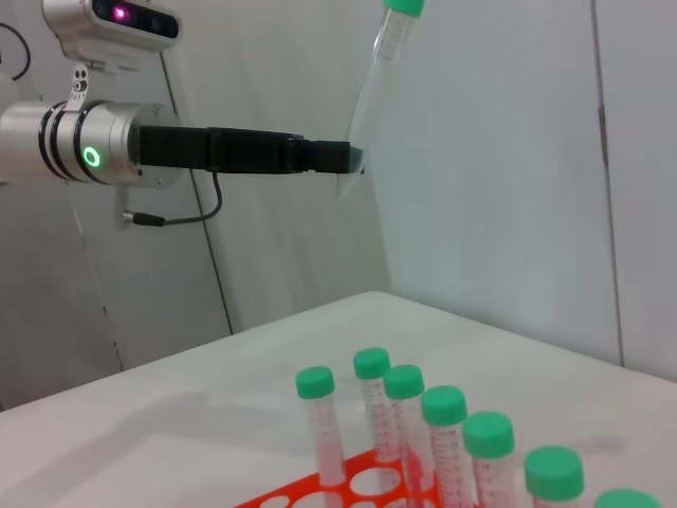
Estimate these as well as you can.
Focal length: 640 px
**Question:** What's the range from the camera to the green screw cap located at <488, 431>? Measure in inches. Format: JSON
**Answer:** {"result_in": 11}

